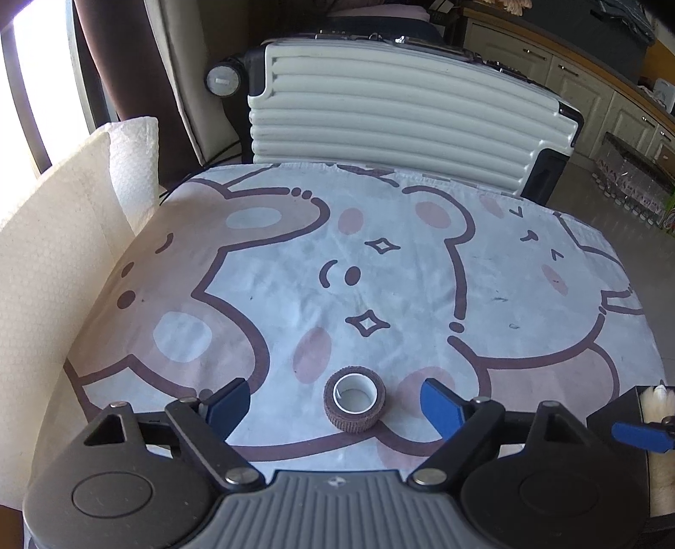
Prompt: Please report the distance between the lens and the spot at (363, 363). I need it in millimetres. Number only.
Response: 239

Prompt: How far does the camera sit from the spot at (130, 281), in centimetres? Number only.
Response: 29.5

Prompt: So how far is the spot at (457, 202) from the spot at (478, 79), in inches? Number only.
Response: 6.7

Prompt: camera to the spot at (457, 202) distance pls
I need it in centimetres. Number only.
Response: 39.2

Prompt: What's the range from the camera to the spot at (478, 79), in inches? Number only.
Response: 12.3

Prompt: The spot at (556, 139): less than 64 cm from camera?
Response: Yes.

